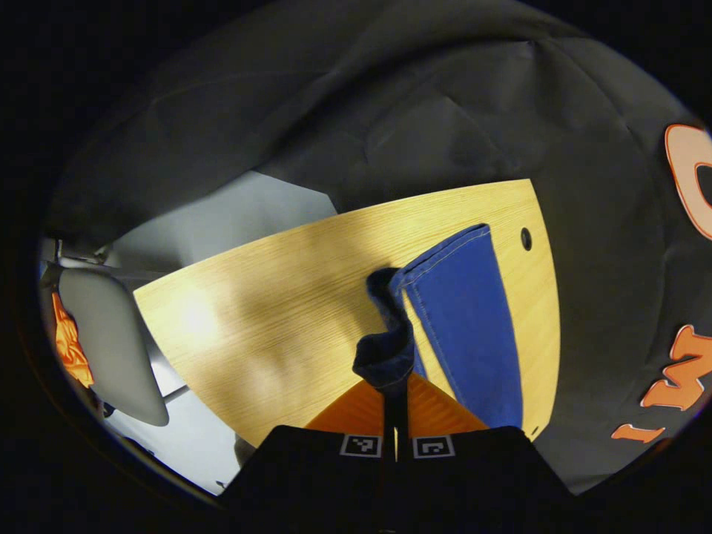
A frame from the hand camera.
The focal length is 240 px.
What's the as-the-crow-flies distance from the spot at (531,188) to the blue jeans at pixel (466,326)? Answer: 43.7 cm
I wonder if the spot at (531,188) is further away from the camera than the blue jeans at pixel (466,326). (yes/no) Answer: Yes
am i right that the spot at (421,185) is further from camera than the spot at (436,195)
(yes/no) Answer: Yes
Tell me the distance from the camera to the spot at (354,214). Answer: 25.7 cm
